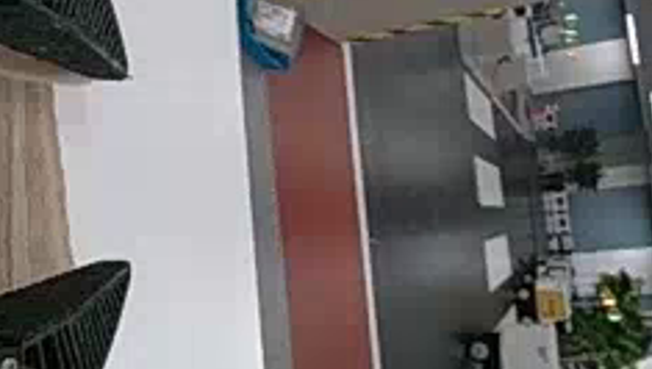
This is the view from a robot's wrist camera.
Operator: What's the camera depth reading for pixel (317, 314)?
A. 8 feet
B. 16 feet
Robot: A.
Operator: Distance of pixel (251, 54) from the lens?
A. 7 feet
B. 4 feet
Robot: A.
Operator: Estimate how far from the lens pixel (356, 362) is.
A. 9 feet
B. 18 feet
Robot: A.
Operator: Estimate the real-world distance between pixel (356, 362) and pixel (392, 112).
A. 3 feet
B. 21 feet
C. 6 feet
D. 11 feet
Robot: C.
Operator: dist pixel (251, 54) to pixel (631, 325)?
A. 49 feet
B. 27 feet
Robot: B.
Operator: Find the depth of pixel (631, 325).
A. 27 feet
B. 18 feet
Robot: A.
Operator: Depth estimate for pixel (414, 289), please.
A. 13 feet
B. 2 feet
C. 3 feet
D. 6 feet
Robot: A.
